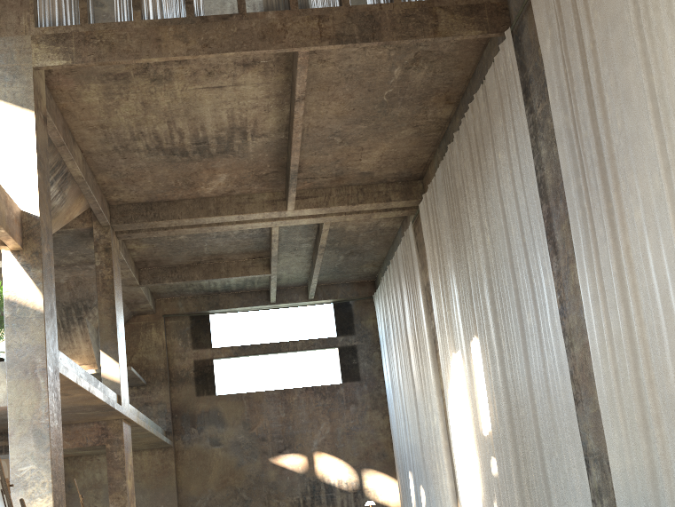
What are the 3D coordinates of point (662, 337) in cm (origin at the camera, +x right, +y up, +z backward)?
(373, -98, -913)

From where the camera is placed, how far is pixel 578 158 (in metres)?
11.1

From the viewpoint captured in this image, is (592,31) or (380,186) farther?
(380,186)

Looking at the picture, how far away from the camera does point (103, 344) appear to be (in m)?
18.9

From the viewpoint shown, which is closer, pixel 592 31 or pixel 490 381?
pixel 592 31

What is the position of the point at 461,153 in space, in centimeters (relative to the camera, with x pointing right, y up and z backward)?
(255, 203, -1675)

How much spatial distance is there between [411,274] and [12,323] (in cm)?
1270

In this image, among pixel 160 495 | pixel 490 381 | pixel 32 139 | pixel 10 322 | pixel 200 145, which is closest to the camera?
pixel 10 322

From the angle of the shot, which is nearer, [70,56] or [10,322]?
[10,322]

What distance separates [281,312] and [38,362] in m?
47.0

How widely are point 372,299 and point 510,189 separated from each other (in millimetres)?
16260

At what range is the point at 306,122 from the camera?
17.3m

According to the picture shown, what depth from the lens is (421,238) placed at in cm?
2155

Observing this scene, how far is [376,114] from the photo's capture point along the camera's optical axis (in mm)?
17298

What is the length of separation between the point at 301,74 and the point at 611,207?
249 inches

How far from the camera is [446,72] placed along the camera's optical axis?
52.7 ft

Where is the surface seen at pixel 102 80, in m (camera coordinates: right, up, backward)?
(-4.33, 3.15, -14.70)

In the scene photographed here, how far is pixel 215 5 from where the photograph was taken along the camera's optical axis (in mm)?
20176

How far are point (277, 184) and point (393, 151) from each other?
3073mm

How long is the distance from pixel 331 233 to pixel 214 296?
6.82 metres

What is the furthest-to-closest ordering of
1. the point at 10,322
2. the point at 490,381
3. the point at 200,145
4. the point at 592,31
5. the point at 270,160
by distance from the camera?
the point at 270,160
the point at 200,145
the point at 490,381
the point at 10,322
the point at 592,31

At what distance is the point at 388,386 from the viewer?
89.0 ft

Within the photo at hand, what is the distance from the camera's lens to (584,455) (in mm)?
11731
